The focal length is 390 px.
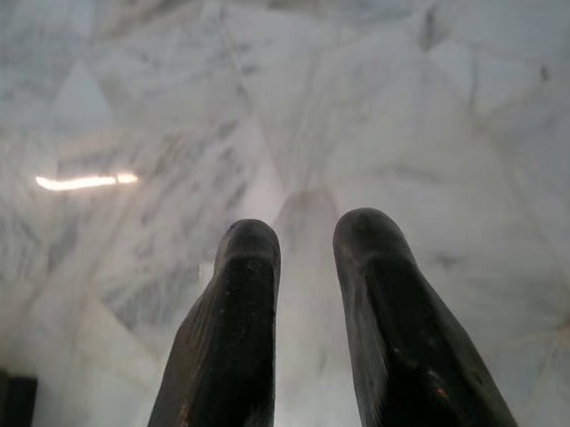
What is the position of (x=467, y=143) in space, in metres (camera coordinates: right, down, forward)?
(0.384, -0.148, 0.824)

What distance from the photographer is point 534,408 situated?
1.946 feet

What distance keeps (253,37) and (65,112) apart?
0.52 metres

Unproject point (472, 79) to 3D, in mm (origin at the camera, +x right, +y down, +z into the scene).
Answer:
(409, -293, 851)

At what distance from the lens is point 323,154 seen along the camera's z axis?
0.82m

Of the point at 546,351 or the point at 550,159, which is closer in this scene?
the point at 546,351

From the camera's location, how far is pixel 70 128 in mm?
971

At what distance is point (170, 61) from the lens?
97.9 cm

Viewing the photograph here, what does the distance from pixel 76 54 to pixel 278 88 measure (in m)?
0.59

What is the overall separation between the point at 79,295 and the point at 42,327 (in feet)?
0.34

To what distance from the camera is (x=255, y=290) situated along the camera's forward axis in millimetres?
66

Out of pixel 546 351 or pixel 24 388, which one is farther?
pixel 24 388

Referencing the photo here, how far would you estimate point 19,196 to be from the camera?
3.077 ft

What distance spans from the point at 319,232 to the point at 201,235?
245 millimetres

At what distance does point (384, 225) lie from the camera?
0.09 metres

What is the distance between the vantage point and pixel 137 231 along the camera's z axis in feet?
2.76

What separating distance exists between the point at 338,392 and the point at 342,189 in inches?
14.94

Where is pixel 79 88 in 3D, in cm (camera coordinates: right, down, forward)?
(-53.8, -32.7, 100.9)

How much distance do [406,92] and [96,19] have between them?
87.3 centimetres

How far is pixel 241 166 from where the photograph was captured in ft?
2.77
